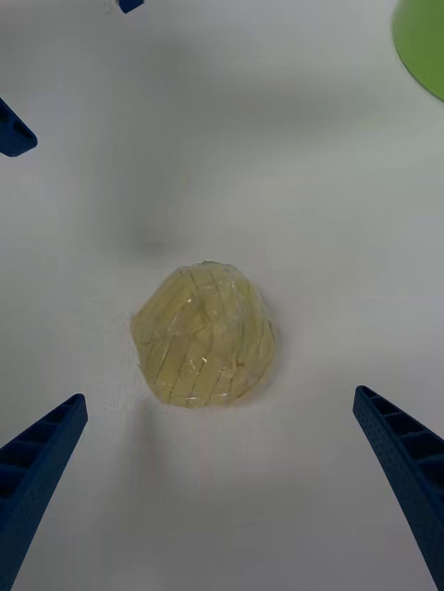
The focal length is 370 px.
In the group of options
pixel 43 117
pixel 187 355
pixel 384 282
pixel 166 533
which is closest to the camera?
pixel 187 355

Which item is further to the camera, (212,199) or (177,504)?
(212,199)

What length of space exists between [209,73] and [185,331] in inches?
8.24

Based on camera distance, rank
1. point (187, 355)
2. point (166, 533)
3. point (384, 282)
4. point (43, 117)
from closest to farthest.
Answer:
point (187, 355) → point (166, 533) → point (384, 282) → point (43, 117)

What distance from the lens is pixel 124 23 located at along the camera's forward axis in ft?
0.89

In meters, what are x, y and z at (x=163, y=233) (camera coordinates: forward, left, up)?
(0.222, 0.034, 0.040)

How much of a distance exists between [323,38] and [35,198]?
0.24 m

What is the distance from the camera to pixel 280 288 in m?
0.21

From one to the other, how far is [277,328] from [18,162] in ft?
0.65

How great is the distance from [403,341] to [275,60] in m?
0.22

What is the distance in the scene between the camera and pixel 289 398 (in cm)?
19.6

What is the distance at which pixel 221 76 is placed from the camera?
25.9 cm

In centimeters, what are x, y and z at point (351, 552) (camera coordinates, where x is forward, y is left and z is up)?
(17.5, -6.5, -12.4)

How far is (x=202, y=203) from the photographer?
0.23m

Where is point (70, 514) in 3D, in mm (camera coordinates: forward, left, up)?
(178, 73, -107)

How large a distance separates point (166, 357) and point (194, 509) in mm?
86

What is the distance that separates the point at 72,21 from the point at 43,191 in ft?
0.48

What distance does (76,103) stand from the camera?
0.820 ft

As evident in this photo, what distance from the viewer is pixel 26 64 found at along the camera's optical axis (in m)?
0.26

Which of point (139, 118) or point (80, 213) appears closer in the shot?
point (80, 213)

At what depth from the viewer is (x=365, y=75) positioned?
261 millimetres

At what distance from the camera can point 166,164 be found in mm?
237

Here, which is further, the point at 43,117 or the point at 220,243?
the point at 43,117
